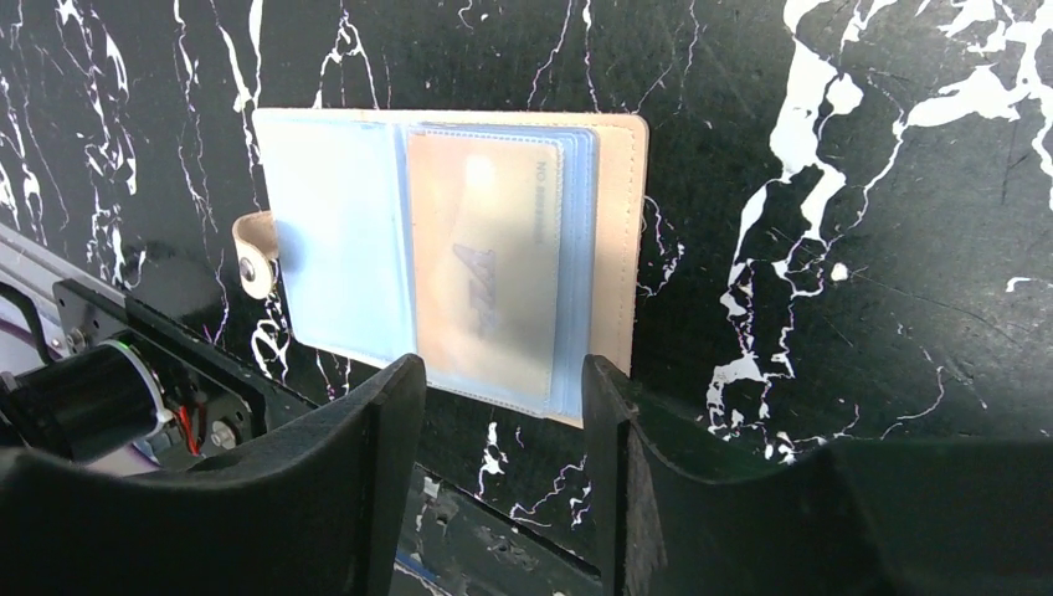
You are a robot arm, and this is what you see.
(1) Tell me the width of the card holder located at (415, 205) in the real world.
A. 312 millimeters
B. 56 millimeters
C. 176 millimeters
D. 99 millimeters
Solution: D.
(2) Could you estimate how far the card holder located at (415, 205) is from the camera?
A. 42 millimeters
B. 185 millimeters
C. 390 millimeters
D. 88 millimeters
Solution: B.
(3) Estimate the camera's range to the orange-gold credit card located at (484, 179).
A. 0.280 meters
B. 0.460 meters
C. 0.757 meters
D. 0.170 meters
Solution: D.
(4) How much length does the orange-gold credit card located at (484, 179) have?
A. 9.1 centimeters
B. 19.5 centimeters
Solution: A.
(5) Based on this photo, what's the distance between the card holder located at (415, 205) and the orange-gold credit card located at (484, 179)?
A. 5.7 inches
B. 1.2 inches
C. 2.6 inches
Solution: B.
